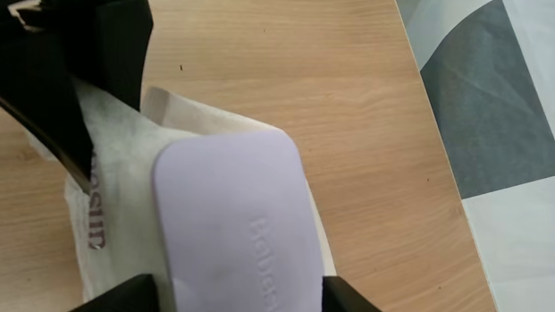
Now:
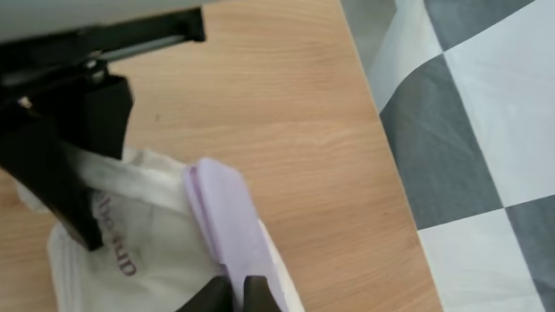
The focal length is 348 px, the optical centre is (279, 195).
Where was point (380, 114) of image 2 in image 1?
[421, 72]
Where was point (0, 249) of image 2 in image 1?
[16, 207]
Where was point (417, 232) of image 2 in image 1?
[462, 202]
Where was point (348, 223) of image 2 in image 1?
[387, 188]
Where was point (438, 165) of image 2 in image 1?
[488, 127]
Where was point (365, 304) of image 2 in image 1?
[405, 276]
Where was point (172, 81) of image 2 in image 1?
[196, 29]
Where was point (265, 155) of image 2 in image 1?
[298, 112]
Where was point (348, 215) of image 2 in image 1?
[387, 180]
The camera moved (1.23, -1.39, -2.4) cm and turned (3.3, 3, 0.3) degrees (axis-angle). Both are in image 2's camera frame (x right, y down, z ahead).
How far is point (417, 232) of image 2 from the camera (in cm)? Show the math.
In image 1: (462, 202)
Lens distortion: small
Corrected for the turn = (462, 202) rotated by (-3.3, -3, -0.3) degrees = (440, 221)
Parallax in x = 440 - 417 = 23 px
Pixels from centre = 440 - 279 = 161 px
Depth = (focal length * move right - pixels from centre * move ahead) / parallax = (348 * 1.23 - 161 * (-2.4)) / 23 = (428.04 - (-386.4)) / 23 = 814.44 / 23 = 35.4 cm
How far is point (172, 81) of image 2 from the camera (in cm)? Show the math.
In image 1: (196, 29)
Lens distortion: small
Corrected for the turn = (196, 29) rotated by (-3.3, -3, -0.3) degrees = (178, 51)
Parallax in y = 51 - 81 = -30 px
Pixels from centre = 51 - 195 = -144 px
Depth = (focal length * move down - pixels from centre * move ahead) / parallax = (348 * (-1.39) - (-144) * (-2.4)) / (-30) = (-483.72 - 345.6) / (-30) = -829.32 / (-30) = 27.6 cm
